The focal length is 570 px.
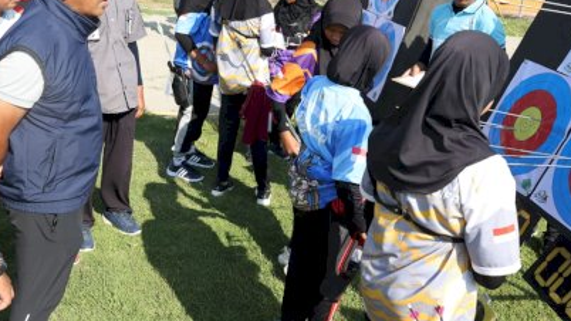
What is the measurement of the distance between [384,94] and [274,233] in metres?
1.67

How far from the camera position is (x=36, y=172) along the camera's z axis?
7.21ft

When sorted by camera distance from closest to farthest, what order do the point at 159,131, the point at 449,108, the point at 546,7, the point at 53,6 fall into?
the point at 449,108 → the point at 53,6 → the point at 546,7 → the point at 159,131

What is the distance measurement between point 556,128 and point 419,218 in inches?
53.7

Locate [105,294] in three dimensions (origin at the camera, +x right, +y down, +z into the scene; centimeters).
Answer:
(-110, 82, 350)

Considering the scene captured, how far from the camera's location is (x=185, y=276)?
3.76m

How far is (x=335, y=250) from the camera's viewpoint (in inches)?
111

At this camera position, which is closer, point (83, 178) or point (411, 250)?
point (411, 250)

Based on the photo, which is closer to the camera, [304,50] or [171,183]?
[304,50]

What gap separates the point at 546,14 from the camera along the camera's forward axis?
320 cm

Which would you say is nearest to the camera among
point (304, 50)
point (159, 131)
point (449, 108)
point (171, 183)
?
point (449, 108)

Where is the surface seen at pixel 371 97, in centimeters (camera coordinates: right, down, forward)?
(78, -58, 524)

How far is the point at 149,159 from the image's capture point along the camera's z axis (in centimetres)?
546

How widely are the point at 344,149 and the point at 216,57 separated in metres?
2.33

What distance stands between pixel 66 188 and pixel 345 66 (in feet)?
4.28

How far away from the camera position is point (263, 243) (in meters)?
4.26

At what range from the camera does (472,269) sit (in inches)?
77.1

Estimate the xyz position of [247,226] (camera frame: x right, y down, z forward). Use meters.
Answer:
(-0.30, 0.51, 4.48)

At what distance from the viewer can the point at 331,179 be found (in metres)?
2.72

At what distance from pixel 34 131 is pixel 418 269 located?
1.49 meters

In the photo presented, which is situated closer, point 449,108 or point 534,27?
point 449,108

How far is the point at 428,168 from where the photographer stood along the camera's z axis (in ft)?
5.93

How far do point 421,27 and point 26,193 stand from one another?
368cm
